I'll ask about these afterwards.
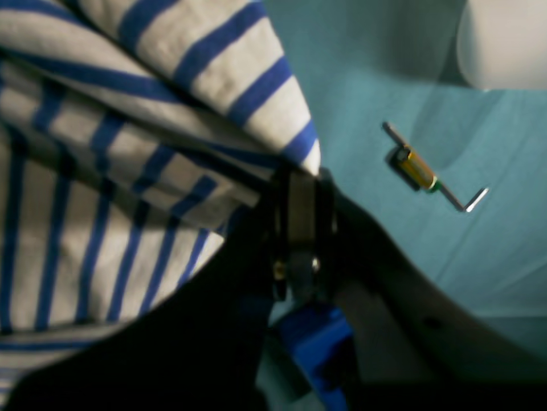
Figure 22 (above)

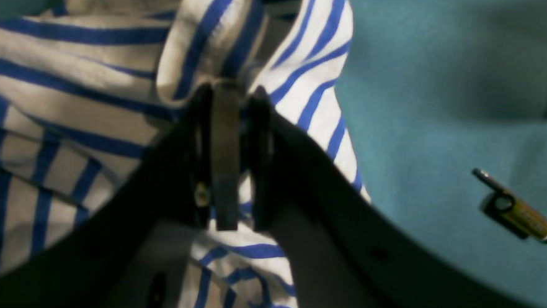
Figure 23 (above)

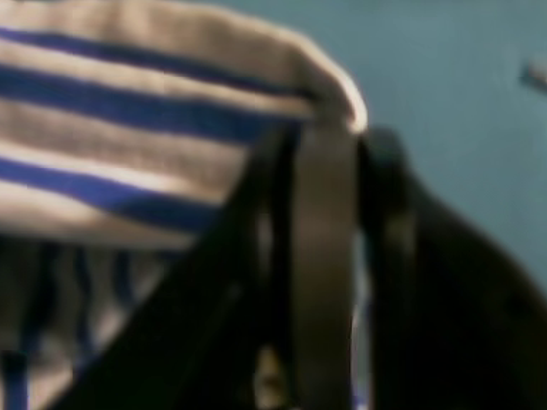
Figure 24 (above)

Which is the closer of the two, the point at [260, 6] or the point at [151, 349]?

Closer: the point at [151, 349]

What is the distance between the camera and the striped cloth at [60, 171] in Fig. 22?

About 15.8cm.

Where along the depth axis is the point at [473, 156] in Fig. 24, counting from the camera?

It's roughly 23.6cm from the lens.

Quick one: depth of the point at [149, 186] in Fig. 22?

Approximately 14.3cm.

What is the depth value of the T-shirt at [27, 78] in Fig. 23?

11.7cm or so.

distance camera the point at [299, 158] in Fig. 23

8.3cm or so.

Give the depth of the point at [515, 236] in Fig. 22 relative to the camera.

Roughly 33.3cm from the viewpoint.

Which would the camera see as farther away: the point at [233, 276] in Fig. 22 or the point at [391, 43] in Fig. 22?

The point at [391, 43] in Fig. 22 lies farther out.

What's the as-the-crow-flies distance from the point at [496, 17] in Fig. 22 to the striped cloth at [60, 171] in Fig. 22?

Close to 25.5cm.

